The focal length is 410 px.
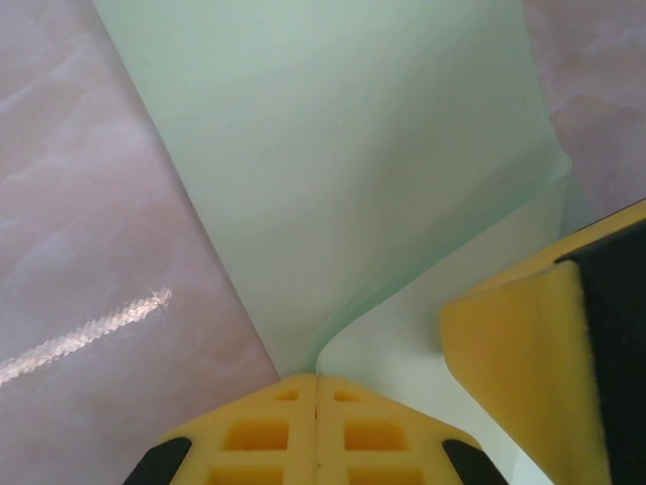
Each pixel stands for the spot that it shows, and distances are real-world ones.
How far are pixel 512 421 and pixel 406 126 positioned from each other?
69 millimetres

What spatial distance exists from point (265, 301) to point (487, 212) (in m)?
0.06

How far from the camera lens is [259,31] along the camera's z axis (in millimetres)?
94

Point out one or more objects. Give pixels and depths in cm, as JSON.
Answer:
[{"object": "paper", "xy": [341, 151], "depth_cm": 9.8}]

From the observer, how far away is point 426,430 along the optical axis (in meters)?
0.07

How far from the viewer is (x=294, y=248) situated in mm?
95

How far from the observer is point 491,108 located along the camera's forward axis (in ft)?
0.35

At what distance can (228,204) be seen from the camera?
0.301ft

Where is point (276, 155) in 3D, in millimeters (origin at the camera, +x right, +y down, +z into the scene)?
(-11, -20, 94)

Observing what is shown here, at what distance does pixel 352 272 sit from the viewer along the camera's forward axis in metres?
0.10

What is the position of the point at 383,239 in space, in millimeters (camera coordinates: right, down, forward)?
(15, -1, 100)

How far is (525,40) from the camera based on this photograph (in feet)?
0.36

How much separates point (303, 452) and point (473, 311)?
0.136ft

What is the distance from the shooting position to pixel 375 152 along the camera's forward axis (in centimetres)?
10.0

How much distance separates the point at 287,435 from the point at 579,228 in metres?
0.10

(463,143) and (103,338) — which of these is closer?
(103,338)

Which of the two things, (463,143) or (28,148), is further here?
(463,143)
